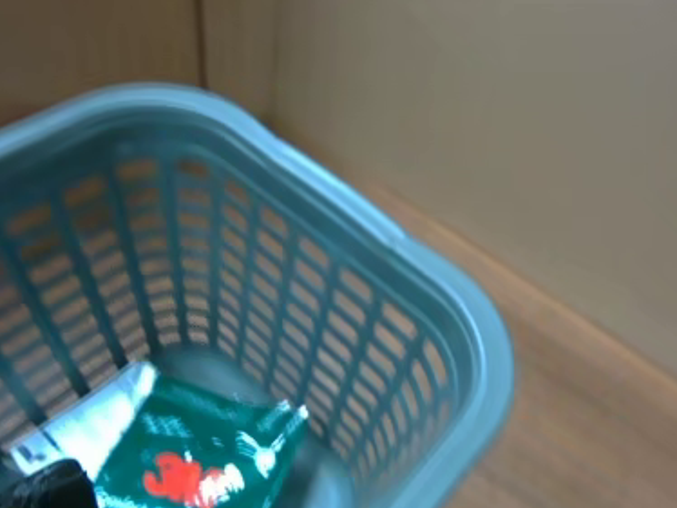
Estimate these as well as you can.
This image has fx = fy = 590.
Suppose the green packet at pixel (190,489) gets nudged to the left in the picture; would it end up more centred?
no
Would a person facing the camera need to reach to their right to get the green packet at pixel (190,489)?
yes
